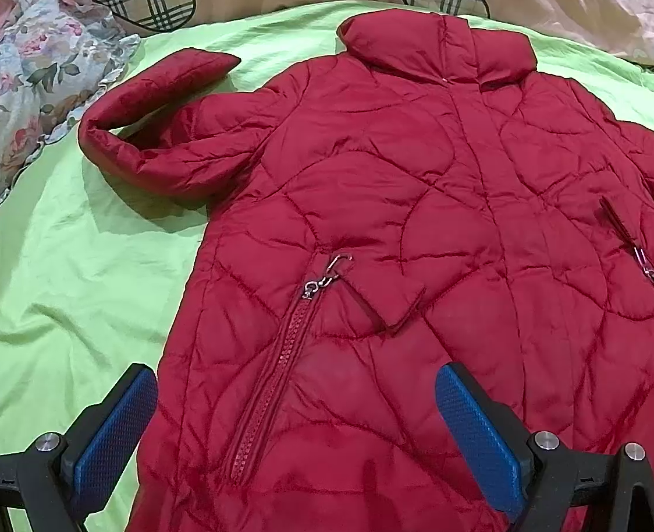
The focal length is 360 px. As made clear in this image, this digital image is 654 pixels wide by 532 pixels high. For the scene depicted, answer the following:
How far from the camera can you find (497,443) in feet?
0.238

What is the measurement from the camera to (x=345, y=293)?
238 mm

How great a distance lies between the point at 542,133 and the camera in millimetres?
329

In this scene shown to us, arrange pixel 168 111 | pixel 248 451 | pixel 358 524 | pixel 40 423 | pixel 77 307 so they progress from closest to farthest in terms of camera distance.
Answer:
pixel 358 524
pixel 248 451
pixel 40 423
pixel 77 307
pixel 168 111

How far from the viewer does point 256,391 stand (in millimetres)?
200

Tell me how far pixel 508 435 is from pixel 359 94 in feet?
1.187

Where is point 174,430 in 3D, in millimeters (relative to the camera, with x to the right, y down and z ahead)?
(-82, 92, 175)

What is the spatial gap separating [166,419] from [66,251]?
0.247 m

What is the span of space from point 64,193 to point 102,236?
117mm

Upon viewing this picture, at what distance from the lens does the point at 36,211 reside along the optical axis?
34.2 cm

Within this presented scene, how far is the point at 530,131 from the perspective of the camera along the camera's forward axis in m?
0.334

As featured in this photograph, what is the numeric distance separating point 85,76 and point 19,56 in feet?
0.411

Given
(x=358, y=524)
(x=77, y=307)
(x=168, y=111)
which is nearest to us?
(x=358, y=524)

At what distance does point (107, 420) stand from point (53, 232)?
14.30 inches

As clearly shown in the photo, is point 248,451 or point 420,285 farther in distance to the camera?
point 420,285

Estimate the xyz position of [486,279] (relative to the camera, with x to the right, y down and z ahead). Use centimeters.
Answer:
(11.4, 1.0, 24.4)

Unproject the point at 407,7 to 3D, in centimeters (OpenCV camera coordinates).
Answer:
(13.7, -40.0, 45.7)

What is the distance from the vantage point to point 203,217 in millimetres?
320

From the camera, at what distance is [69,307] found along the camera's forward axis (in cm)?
27.5

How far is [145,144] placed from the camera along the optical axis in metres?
0.359

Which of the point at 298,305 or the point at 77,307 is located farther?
the point at 77,307

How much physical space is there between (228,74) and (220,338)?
36.9 cm

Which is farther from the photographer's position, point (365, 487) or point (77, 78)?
point (77, 78)
